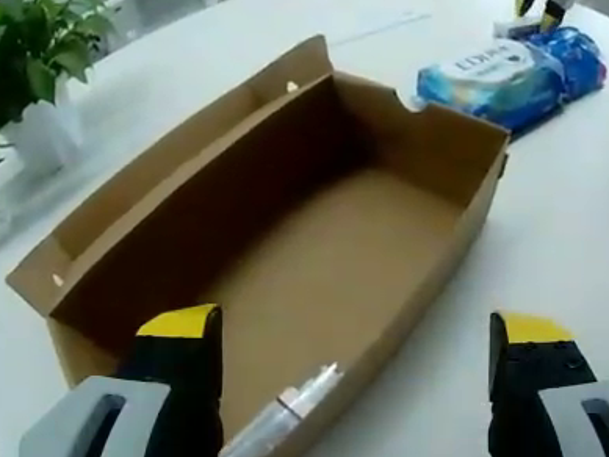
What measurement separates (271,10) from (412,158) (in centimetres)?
62.5

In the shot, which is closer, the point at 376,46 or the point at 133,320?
the point at 133,320

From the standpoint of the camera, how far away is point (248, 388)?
0.673ft

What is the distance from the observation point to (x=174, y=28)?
0.765 meters

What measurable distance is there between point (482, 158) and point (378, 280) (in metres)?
0.113

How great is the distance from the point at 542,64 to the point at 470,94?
0.343 feet

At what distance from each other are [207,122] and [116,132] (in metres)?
0.229

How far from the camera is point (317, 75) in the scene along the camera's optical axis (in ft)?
0.899

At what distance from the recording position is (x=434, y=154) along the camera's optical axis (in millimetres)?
235

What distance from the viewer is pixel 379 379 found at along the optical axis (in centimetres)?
19.3

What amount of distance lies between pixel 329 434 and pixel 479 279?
0.148 metres

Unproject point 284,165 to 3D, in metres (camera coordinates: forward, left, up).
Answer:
(0.263, 0.017, 0.050)

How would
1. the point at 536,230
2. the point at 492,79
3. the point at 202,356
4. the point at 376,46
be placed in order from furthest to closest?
the point at 376,46 → the point at 492,79 → the point at 536,230 → the point at 202,356

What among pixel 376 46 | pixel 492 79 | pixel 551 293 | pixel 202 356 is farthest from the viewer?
pixel 376 46

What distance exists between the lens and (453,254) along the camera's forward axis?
171 mm

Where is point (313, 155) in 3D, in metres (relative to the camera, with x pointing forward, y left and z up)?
(0.281, -0.008, 0.062)

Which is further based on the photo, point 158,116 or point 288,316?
point 158,116

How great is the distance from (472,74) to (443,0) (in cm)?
44.3

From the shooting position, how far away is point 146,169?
0.324m

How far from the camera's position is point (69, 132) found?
0.440 m

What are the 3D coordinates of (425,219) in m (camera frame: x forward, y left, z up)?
(0.249, -0.094, 0.005)

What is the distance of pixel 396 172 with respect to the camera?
28.0 centimetres

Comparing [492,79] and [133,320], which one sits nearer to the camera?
[133,320]
